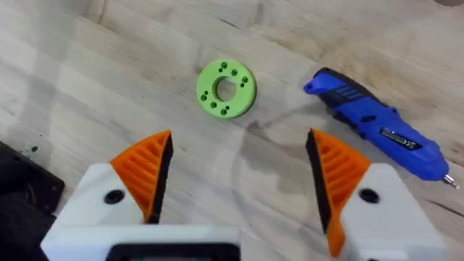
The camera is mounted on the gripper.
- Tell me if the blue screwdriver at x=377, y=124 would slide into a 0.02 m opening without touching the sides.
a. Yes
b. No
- b
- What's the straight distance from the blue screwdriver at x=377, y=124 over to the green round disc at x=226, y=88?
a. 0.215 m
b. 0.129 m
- a
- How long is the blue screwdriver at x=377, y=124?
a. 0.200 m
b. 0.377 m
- a
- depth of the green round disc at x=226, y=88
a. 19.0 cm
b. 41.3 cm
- b
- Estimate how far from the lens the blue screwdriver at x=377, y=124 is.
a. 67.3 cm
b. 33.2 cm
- b
